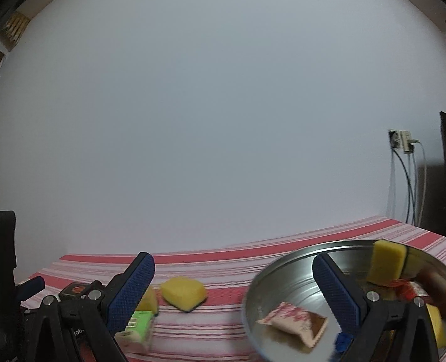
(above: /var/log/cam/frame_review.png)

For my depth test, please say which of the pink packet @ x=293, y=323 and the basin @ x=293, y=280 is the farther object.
the basin
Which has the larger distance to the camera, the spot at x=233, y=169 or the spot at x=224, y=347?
the spot at x=233, y=169
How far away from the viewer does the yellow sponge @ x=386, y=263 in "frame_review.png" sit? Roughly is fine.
18 centimetres
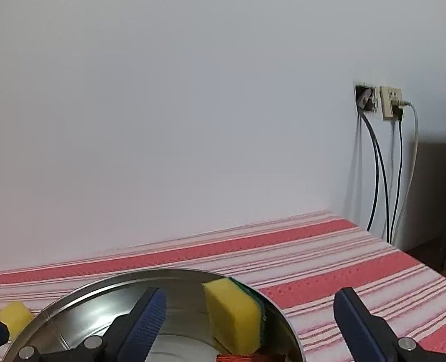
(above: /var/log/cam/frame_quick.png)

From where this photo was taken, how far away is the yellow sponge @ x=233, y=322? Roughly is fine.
19 centimetres
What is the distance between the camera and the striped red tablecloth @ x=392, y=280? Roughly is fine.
28 centimetres
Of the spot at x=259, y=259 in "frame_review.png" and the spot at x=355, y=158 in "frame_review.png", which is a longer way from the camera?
the spot at x=355, y=158 in "frame_review.png"
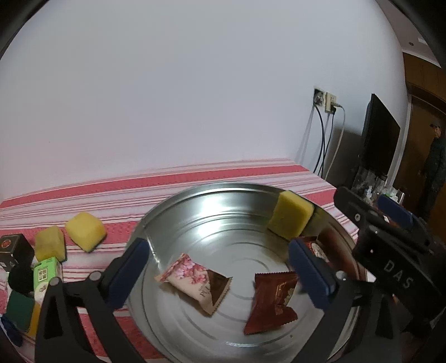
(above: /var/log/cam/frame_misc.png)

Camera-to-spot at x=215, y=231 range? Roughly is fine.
25 centimetres
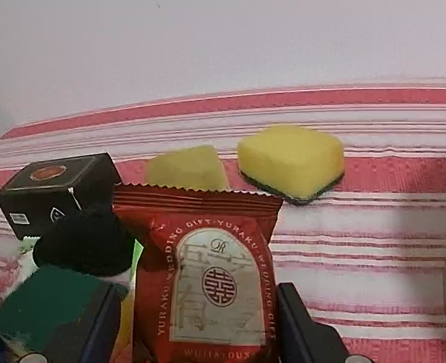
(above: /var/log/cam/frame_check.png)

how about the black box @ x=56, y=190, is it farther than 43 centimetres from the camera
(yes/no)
no
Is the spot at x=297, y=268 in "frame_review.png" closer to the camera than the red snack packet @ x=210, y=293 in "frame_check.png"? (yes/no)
no
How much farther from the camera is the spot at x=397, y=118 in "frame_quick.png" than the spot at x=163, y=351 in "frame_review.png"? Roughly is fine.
42 centimetres
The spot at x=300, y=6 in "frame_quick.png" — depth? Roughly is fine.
48 centimetres
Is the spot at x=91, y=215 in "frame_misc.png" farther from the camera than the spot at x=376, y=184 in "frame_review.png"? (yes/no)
no
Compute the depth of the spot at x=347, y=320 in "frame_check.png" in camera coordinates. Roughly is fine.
17 centimetres
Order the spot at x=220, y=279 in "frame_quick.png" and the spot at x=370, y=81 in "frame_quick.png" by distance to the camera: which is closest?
the spot at x=220, y=279 in "frame_quick.png"
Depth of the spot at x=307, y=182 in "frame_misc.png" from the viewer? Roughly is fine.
49 centimetres
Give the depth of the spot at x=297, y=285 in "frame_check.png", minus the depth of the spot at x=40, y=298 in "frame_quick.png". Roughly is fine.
-14 centimetres
